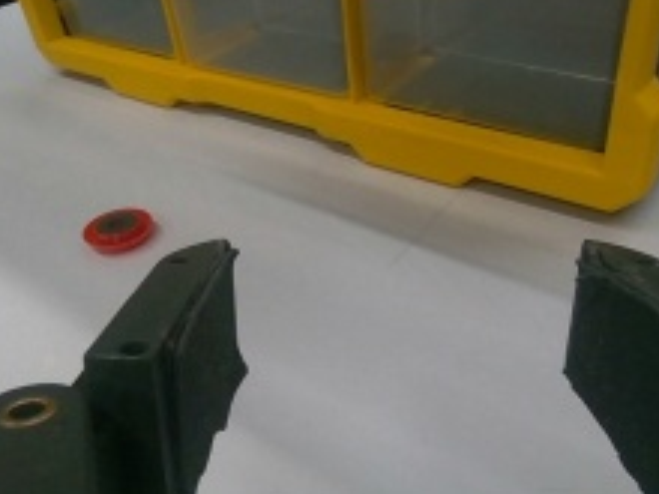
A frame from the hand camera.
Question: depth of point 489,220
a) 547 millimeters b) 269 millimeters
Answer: b

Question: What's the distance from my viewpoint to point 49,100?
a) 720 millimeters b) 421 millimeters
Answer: b

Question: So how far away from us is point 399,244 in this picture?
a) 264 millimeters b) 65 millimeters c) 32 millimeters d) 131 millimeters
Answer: a

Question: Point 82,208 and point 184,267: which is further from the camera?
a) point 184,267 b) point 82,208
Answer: b

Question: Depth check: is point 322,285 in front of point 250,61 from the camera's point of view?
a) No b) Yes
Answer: b

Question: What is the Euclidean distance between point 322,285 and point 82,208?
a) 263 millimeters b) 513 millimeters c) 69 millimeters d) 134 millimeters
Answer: d

